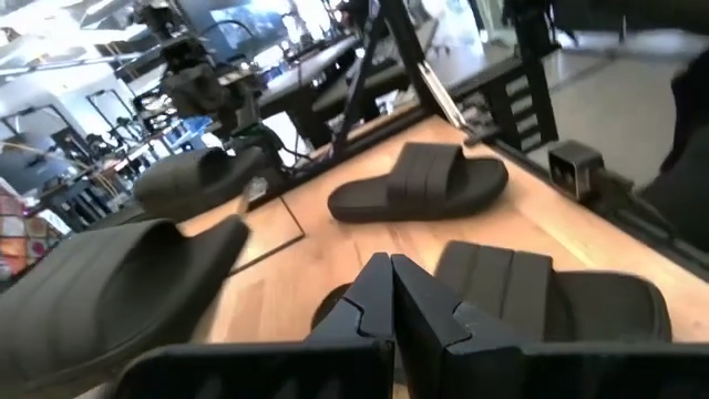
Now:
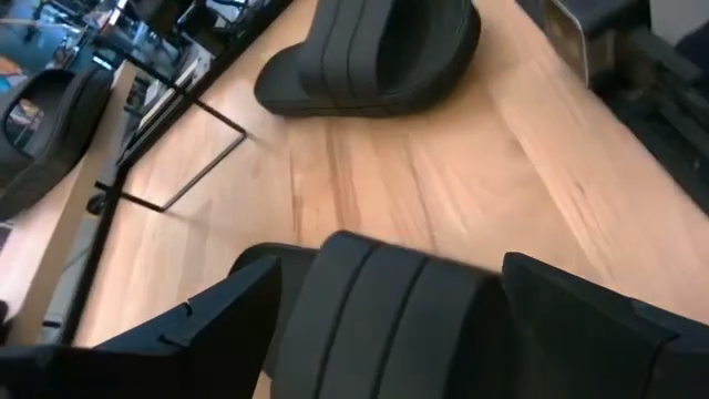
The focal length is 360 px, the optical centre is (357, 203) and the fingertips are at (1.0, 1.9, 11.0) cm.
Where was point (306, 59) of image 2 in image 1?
[395, 180]
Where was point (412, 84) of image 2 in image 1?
[468, 197]
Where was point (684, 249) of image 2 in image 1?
[650, 267]
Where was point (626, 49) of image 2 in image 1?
[595, 178]
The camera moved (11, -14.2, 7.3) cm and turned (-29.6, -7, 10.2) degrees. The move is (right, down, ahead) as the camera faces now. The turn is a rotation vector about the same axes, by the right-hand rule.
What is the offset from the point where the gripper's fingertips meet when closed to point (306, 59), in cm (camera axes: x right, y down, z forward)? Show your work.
Same point in image 1: (395, 180)
Lens distortion: small
Without the rotation = (395, 180) rotated by (29.6, 7, -10.2) degrees = (428, -49)
Disparity in x = 428 - 306 = 122 px
Pixels from centre = 428 - 357 = 71 px
Depth = (focal length × move right - pixels from centre × move ahead) / disparity = (360 × 11 - 71 × 7.3) / 122 = (3960 - 518.3) / 122 = 3441.7 / 122 = 28.2 cm
Right of the camera = (x - centre x) × depth / focal length = (306 - 357) × 28.2 / 360 = -4.0 cm
Down from the camera = (y - centre y) × depth / focal length = (59 - 203) × 28.2 / 360 = -11.3 cm
From the fingertips = (right, down, depth) - fingertips = (-4.0, -11.3, 28.2) - (1.0, 1.9, 11.0) = (-5.0, -13.2, 17.2) cm
Between the fingers? no
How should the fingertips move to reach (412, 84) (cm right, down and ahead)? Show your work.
Same point in image 1: (468, 197)
Lens distortion: small
Without the rotation = (468, 197) rotated by (29.6, 7, -10.2) degrees = (522, -46)
Disparity in y = -46 - 84 = -130 px
Pixels from centre = -46 - 203 = -249 px
Depth = (focal length × move down - pixels from centre × move ahead) / disparity = (360 × (-14.2) - (-249) × 7.3) / (-130) = (-5112 - (-1817.7)) / (-130) = -3294.3 / (-130) = 25.3 cm
Right of the camera = (x - centre x) × depth / focal length = (412 - 357) × 25.3 / 360 = 3.9 cm
Down from the camera = (y - centre y) × depth / focal length = (84 - 203) × 25.3 / 360 = -8.4 cm
From the fingertips = (right, down, depth) - fingertips = (3.9, -8.4, 25.3) - (1.0, 1.9, 11.0) = (2.9, -10.3, 14.3) cm
Between the fingers? no
